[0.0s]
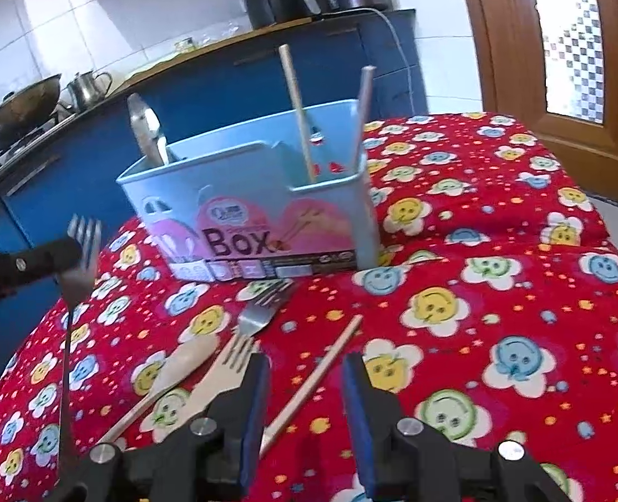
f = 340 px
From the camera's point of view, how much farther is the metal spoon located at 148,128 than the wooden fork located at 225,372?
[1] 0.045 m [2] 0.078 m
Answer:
[2] 0.078 m
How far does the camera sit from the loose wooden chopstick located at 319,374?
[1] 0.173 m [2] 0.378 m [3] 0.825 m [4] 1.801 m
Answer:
[1] 0.173 m
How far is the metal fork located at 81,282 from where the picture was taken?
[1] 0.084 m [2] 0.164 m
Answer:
[2] 0.164 m
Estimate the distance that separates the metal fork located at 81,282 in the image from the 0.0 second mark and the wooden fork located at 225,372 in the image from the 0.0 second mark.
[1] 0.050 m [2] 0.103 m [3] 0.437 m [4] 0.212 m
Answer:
[2] 0.103 m
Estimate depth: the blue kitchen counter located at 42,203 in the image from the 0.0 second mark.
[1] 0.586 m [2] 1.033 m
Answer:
[1] 0.586 m
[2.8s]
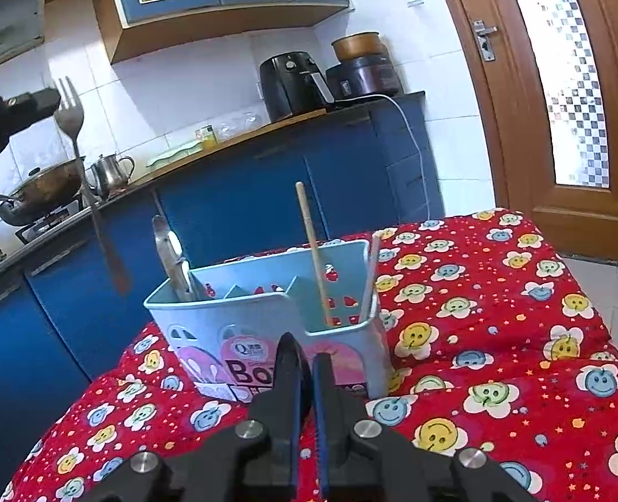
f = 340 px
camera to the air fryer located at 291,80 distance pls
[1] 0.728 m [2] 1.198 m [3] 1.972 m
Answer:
[2] 1.198 m
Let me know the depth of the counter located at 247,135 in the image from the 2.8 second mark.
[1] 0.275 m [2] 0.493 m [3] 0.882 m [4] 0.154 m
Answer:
[3] 0.882 m
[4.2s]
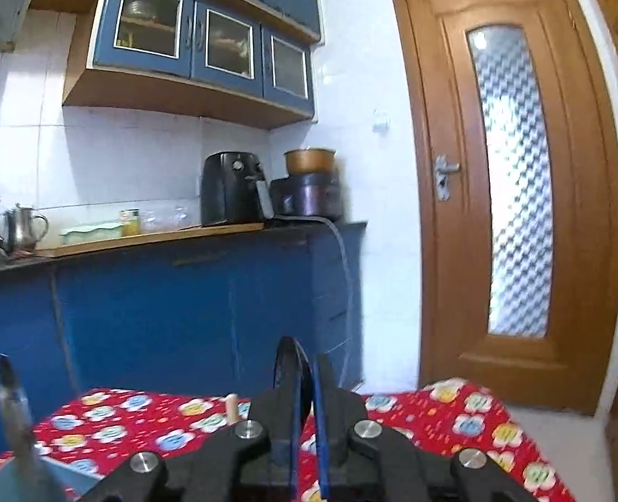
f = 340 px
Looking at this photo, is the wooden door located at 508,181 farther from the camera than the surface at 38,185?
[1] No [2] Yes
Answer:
[2] Yes
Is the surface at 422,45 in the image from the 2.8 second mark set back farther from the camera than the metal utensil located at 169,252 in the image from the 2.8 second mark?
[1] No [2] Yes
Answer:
[2] Yes
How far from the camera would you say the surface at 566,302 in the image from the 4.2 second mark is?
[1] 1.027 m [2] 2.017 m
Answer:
[1] 1.027 m
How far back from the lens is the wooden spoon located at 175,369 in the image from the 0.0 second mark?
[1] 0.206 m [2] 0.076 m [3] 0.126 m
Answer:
[1] 0.206 m
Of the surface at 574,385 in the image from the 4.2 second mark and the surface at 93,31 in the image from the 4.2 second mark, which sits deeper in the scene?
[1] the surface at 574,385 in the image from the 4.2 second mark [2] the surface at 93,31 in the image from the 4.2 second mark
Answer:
[1] the surface at 574,385 in the image from the 4.2 second mark
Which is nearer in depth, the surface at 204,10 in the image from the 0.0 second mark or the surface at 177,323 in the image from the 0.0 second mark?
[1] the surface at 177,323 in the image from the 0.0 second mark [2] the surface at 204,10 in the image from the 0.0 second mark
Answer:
[1] the surface at 177,323 in the image from the 0.0 second mark
